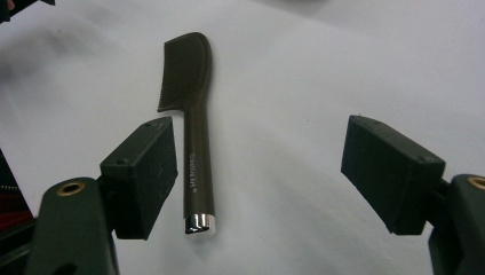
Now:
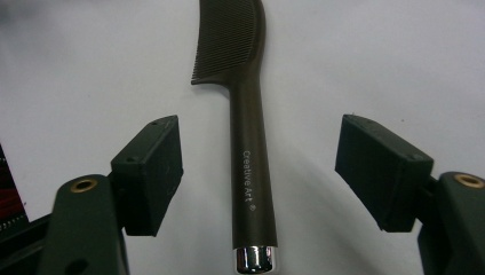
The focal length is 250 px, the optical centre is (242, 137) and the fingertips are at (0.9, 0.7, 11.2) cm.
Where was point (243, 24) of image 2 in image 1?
[194, 63]
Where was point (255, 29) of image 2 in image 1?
[204, 65]
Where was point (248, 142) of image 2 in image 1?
[194, 148]
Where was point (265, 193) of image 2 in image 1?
[207, 181]
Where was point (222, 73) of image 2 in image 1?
[179, 102]
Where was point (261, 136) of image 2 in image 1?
[204, 143]
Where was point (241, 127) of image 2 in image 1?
[190, 138]
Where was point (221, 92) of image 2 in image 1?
[180, 115]
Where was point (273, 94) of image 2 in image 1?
[218, 112]
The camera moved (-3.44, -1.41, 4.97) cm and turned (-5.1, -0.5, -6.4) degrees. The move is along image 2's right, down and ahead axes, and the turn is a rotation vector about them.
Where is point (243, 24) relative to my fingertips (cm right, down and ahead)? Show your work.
Match in image 1: (194, 63)
Lens distortion: small
With the camera's turn undone = (194, 63) rotated by (5.1, 0.5, 6.4) degrees = (205, 33)
Shift in x = 205 − 243 = -38 px
Pixels from centre = 205 − 242 = -37 px
Depth = (focal length × move right − pixels from centre × move ahead) / shift = (250 × (-3.44) − (-37) × 4.97) / (-38) = (-860 − (-183.89)) / (-38) = -676.11 / (-38) = 17.8 cm
Right of the camera = (x − centre x) × depth / focal length = (243 − 242) × 17.8 / 250 = 0.1 cm
Down from the camera = (y − centre y) × depth / focal length = (24 − 137) × 17.8 / 250 = -8.0 cm
Offset = (right, down, depth) − fingertips = (0.1, -8.0, 17.8) − (0.9, 0.7, 11.2) = (-0.8, -8.7, 6.6) cm
Between the fingers? no
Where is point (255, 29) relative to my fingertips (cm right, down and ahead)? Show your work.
Match in image 1: (204, 65)
Lens distortion: small
With the camera's turn undone = (204, 65) rotated by (5.1, 0.5, 6.4) degrees = (215, 37)
Shift in x = 215 − 255 = -40 px
Pixels from centre = 215 − 242 = -27 px
Depth = (focal length × move right − pixels from centre × move ahead) / shift = (250 × (-3.44) − (-27) × 4.97) / (-40) = (-860 − (-134.19)) / (-40) = -725.81 / (-40) = 18.1 cm
Right of the camera = (x − centre x) × depth / focal length = (255 − 242) × 18.1 / 250 = 0.9 cm
Down from the camera = (y − centre y) × depth / focal length = (29 − 137) × 18.1 / 250 = -7.8 cm
Offset = (right, down, depth) − fingertips = (0.9, -7.8, 18.1) − (0.9, 0.7, 11.2) = (0.0, -8.5, 6.9) cm
Between the fingers? no
